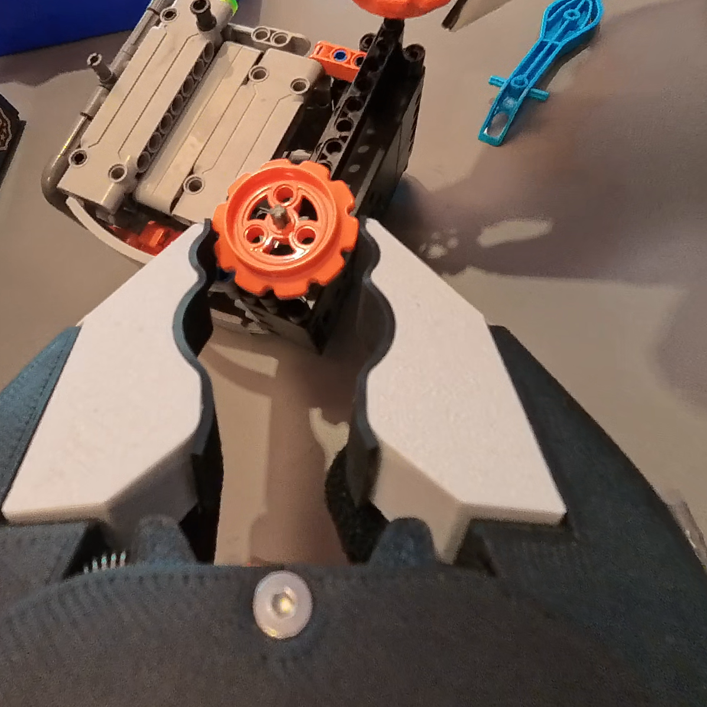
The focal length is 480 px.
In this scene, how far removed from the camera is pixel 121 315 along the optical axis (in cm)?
8.9

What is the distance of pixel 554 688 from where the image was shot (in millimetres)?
53

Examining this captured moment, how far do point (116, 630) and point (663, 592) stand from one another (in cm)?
6.0

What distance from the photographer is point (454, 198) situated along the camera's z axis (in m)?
0.224

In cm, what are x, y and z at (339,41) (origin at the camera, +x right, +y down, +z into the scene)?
(-0.9, -18.5, 25.6)

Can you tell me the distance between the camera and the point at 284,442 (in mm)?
206

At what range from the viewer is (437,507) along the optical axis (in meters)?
0.070

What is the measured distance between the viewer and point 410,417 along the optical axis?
0.258ft

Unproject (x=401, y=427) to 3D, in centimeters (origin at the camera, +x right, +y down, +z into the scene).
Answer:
(0.6, 1.0, 7.7)

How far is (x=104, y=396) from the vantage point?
75mm

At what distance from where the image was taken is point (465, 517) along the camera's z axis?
0.069m

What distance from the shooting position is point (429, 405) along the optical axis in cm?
8.1

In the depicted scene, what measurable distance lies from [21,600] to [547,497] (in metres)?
0.065

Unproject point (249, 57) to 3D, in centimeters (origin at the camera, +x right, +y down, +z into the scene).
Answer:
(-3.8, -10.7, 15.3)
